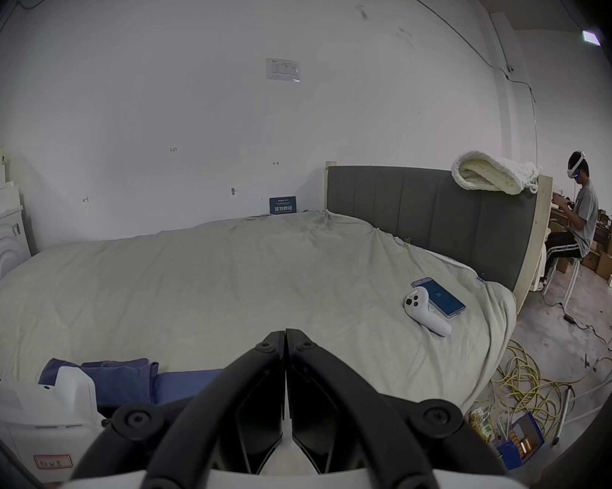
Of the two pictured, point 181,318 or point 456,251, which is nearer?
point 181,318

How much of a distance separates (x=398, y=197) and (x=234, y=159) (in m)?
0.905

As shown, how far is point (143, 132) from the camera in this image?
83.7 cm

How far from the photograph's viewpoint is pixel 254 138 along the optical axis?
111.9 centimetres

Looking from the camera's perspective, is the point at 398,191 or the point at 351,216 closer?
the point at 398,191

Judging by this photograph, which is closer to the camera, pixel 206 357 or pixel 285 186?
pixel 206 357

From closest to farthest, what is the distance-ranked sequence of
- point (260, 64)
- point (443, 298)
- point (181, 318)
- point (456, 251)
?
point (181, 318), point (443, 298), point (456, 251), point (260, 64)

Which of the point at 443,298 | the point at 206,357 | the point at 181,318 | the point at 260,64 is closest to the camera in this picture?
the point at 206,357

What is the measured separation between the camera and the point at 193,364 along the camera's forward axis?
0.930 ft

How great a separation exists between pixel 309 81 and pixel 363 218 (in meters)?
0.986

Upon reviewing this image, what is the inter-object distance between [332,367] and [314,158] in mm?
1378

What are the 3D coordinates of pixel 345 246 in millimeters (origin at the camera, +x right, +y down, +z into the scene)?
(142, 7, 744)

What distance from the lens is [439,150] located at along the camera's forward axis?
1764 mm

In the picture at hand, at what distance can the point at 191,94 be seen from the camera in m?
0.881

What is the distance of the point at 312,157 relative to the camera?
4.260ft

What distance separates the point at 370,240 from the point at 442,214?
280 mm

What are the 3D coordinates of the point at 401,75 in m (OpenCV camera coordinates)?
(0.870, -1.466, 1.340)

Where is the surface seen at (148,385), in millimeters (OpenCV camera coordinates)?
(-229, 215, 207)

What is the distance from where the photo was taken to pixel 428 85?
1479mm

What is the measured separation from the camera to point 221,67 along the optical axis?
0.883m

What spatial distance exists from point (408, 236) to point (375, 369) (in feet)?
1.794

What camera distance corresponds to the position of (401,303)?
0.449 metres

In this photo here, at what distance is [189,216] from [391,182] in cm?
107.8
